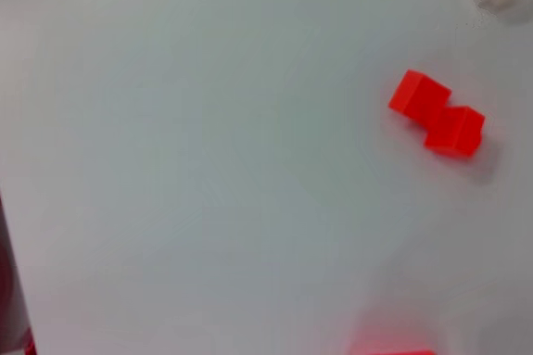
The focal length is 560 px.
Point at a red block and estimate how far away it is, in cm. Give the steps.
Position in the image: (421, 97)
Edges: (399, 86), (441, 110)
Size in pixels = sqrt((441 - 399)^2 + (110 - 86)^2) = 48 px
Real size: about 1.7 cm
Distance = focal length * real size / size in pixels = 560 * 1.7 / 48 = 19.8 cm
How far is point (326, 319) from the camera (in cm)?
20.7
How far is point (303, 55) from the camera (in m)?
0.228
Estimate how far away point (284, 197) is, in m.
0.217
